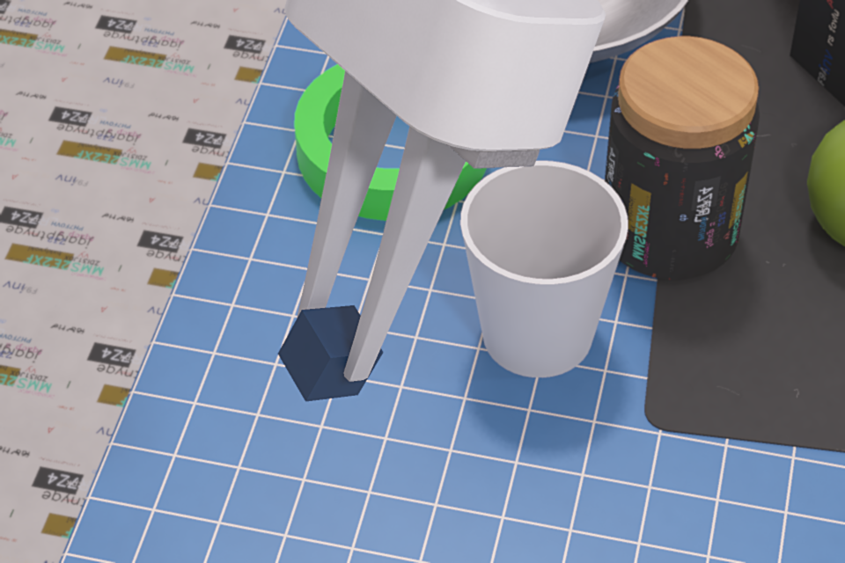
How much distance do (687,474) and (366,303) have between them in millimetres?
376

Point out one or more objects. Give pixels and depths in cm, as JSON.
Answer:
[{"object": "cup", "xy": [541, 243], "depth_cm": 98.8}, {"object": "block", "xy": [322, 352], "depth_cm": 61.4}]

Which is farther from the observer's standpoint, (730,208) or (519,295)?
(730,208)

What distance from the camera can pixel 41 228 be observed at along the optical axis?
2.144 m

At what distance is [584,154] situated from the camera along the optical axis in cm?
108.0

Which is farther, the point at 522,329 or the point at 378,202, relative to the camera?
the point at 378,202

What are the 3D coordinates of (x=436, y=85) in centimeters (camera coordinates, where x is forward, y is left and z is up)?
(53.7, -0.4, 5.4)

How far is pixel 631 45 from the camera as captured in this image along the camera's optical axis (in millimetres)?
1087

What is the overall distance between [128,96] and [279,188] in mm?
1253

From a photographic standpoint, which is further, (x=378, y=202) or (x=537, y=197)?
(x=378, y=202)

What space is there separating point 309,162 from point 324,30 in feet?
1.564

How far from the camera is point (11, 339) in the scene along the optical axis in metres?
2.041

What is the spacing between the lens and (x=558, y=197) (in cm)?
96.7

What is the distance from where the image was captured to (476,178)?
106.1 cm

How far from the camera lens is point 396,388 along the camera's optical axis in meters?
0.975

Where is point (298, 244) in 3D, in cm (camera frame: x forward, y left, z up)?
(103.8, 6.6, 2.0)

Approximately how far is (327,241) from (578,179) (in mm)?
354

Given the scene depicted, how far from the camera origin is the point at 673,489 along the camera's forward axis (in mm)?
934
